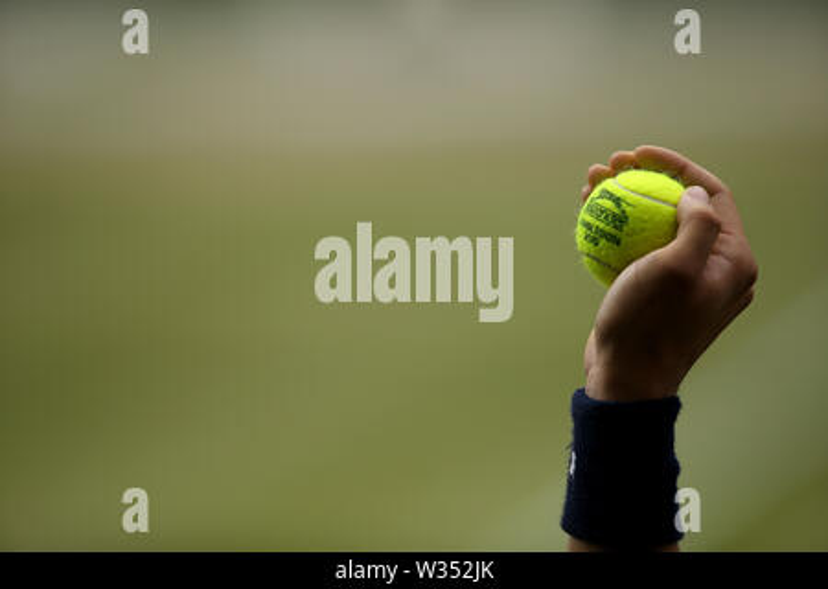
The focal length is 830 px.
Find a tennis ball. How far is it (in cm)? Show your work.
Pixel: (626, 221)
Opposite edges: (584, 264), (668, 177)
Span in pixels = sqrt((668 - 584)^2 + (264 - 177)^2) = 121 px
Real span ≈ 6.7 cm
Distance = focal length * real span / span in pixels = 830 * 6.7 / 121 = 46.0 cm
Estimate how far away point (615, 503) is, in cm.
31.7
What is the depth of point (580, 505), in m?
0.327
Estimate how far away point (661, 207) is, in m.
0.445
